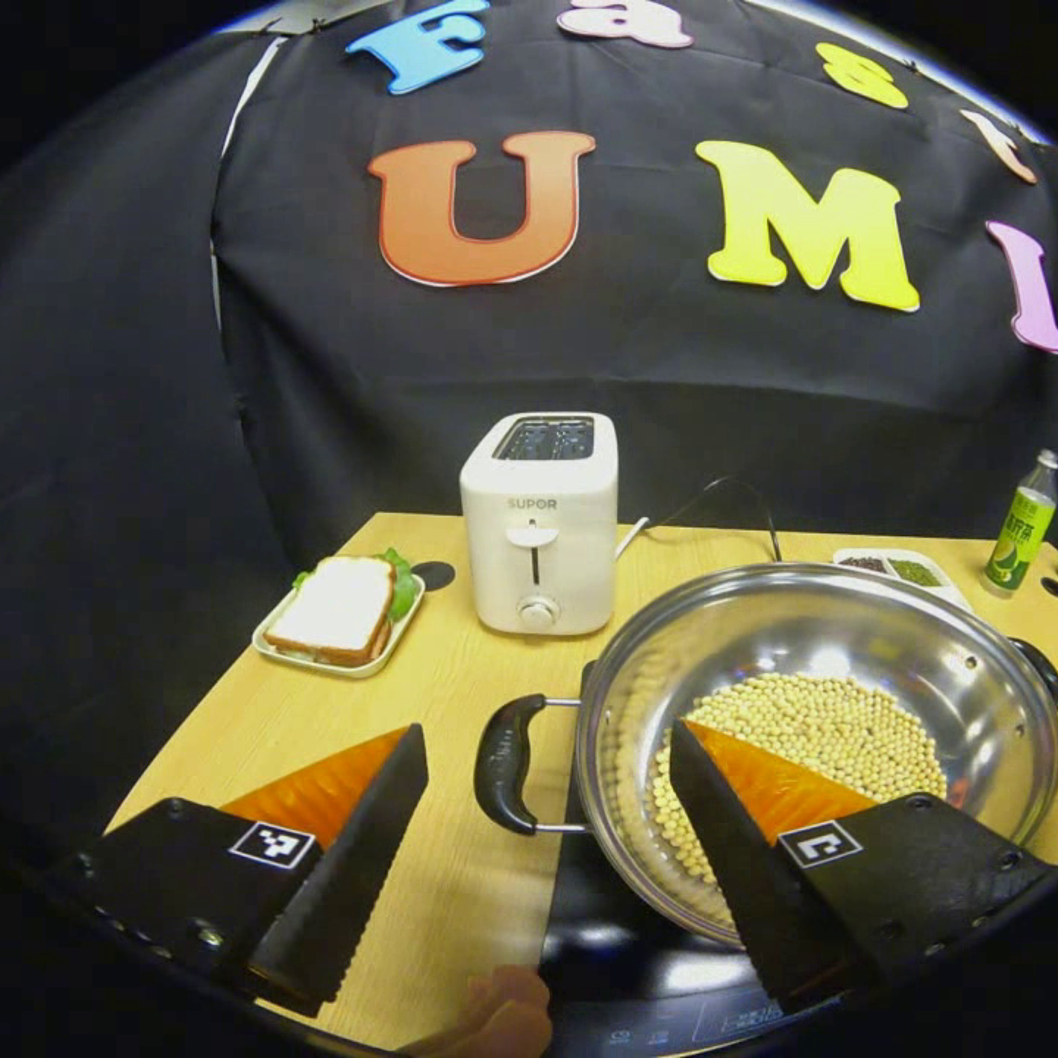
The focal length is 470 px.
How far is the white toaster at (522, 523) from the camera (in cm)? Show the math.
True size ≈ 10.9 cm
Endpoints: (466, 523), (616, 523)
Apparent size = 616 - 466 = 150 px
Depth = focal length · true size / apparent size = 470 · 10.9 / 150 = 34.2 cm
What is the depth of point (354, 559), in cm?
41.5
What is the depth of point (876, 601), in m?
0.273
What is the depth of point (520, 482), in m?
0.320
